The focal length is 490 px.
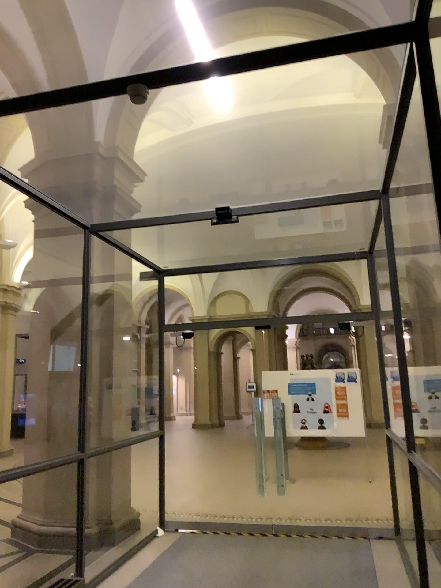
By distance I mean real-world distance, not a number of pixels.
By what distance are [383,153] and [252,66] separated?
146cm

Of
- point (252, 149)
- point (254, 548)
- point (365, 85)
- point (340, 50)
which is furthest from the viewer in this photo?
point (254, 548)

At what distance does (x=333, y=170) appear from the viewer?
371 cm

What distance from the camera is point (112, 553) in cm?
480

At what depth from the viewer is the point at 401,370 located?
12.4 feet

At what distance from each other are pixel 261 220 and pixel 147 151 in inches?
65.9

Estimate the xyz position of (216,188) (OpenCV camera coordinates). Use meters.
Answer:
(-0.03, -0.81, 4.01)

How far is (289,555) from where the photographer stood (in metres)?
4.70

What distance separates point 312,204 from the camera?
427 cm

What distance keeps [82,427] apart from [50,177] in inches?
85.9

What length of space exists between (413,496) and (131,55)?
136 inches

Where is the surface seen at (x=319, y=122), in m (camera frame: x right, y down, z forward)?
(0.62, -1.03, 3.04)

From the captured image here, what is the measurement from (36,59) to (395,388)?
10.7 ft

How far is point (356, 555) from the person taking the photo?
4.59 meters

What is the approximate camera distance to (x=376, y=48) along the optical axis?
2.18 meters

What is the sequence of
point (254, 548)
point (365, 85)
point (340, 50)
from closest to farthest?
1. point (340, 50)
2. point (365, 85)
3. point (254, 548)

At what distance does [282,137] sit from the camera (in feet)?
10.6

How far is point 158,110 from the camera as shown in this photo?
2998 mm

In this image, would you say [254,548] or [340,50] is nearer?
[340,50]

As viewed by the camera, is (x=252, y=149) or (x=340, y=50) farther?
(x=252, y=149)

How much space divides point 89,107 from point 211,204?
171 cm

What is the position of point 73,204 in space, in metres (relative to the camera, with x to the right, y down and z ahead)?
(-1.27, -0.72, 4.24)
